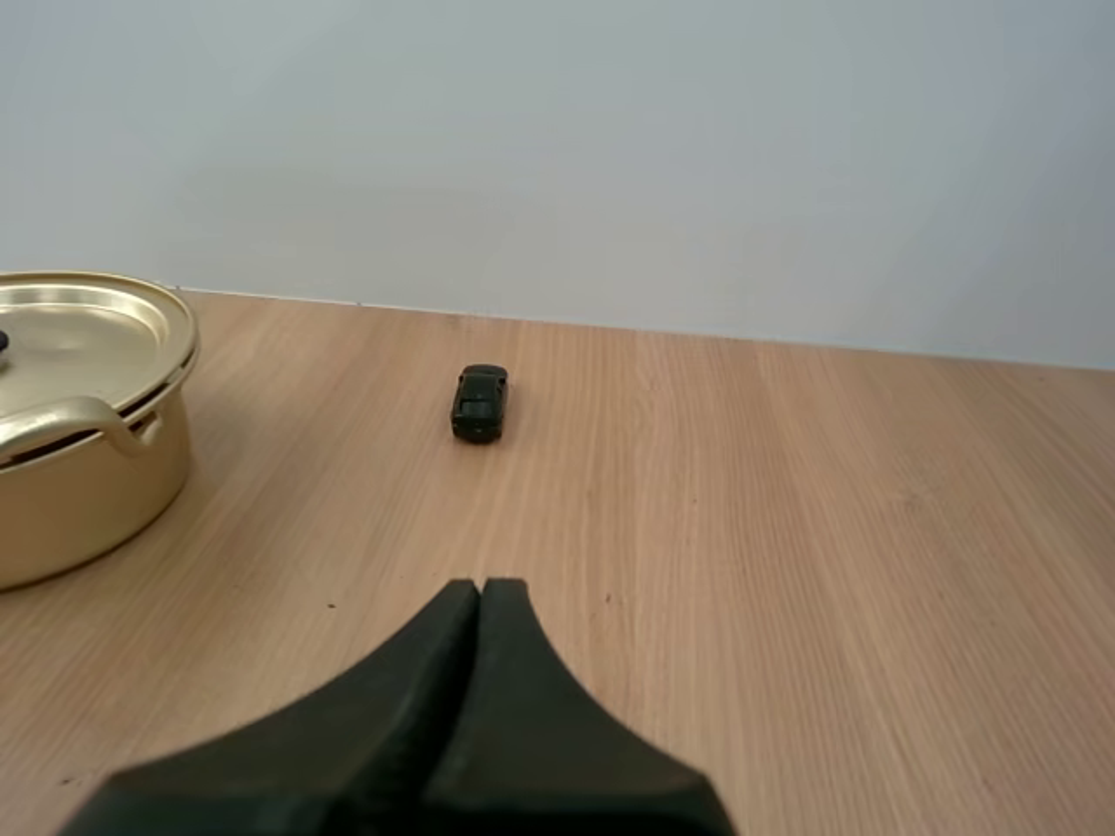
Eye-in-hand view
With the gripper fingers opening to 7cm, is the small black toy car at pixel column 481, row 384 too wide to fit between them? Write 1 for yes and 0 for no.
0

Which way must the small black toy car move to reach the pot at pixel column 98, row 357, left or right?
left

